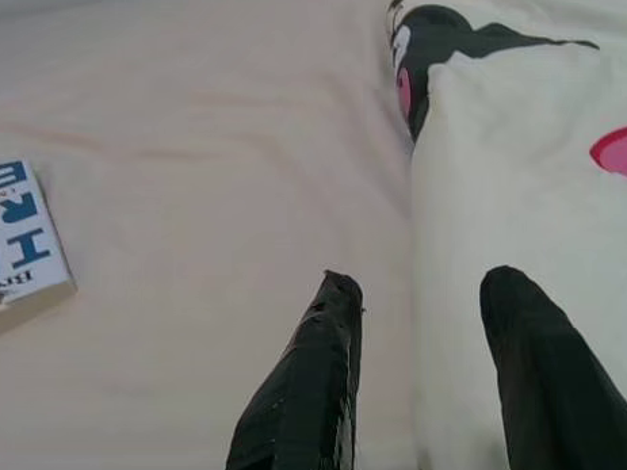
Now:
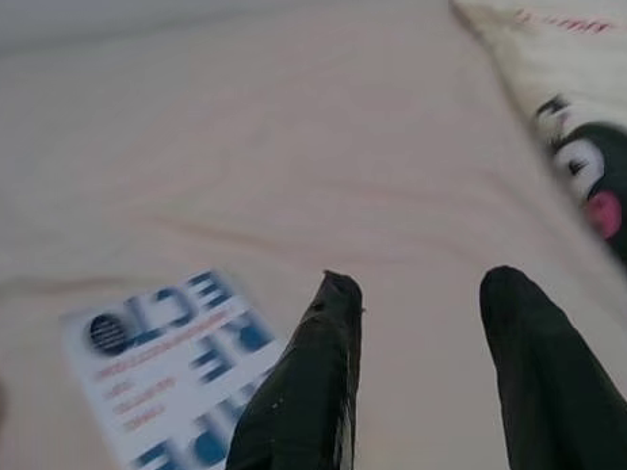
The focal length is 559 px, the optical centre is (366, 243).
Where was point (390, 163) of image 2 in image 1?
[242, 77]
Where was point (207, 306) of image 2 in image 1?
out of view
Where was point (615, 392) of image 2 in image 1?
on the gripper
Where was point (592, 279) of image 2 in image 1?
[374, 159]
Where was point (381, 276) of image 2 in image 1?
[174, 167]
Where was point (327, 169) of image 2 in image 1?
[183, 87]
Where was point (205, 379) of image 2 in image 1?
out of view
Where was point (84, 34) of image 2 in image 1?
[51, 5]
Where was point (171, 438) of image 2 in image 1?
out of view
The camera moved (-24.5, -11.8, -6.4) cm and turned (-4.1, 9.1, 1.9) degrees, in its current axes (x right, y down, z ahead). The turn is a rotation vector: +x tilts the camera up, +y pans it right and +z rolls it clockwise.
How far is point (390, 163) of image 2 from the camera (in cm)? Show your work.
Same point in image 1: (242, 77)
Lens distortion: small
Corrected for the turn = (242, 77) rotated by (4.1, -9.1, -1.9) degrees = (133, 29)
Parallax in x = 133 - 390 = -257 px
Pixels from centre = 133 - 366 = -233 px
Depth = (focal length * move right - pixels from centre * move ahead) / parallax = (559 * (-24.5) - (-233) * (-6.4)) / (-257) = (-13695.5 - 1491.2) / (-257) = -15186.7 / (-257) = 59.1 cm
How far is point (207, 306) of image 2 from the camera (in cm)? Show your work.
Same point in image 1: out of view, so can't triangulate
Estimated depth: about 46.3 cm
